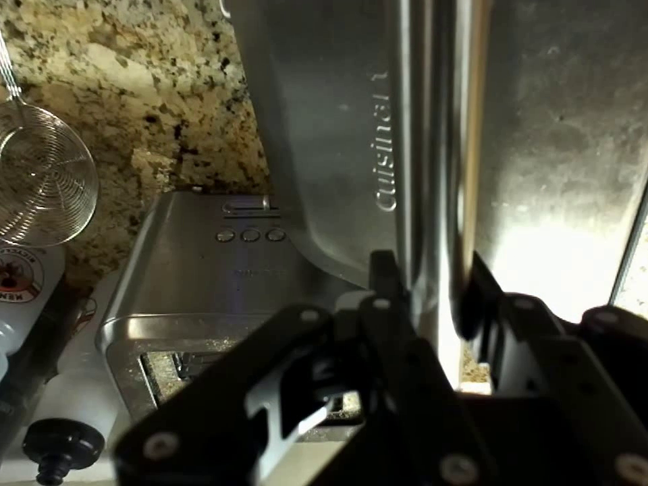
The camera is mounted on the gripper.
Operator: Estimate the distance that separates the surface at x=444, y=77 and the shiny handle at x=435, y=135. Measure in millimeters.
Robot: 14 mm
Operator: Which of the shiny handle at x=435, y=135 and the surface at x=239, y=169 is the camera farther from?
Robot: the surface at x=239, y=169
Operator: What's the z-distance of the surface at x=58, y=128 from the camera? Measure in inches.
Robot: 19.3 in
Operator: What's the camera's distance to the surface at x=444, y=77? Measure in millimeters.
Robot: 111 mm
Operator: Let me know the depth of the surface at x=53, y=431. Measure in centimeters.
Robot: 46.4 cm
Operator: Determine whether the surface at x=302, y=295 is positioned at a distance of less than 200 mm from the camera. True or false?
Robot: false
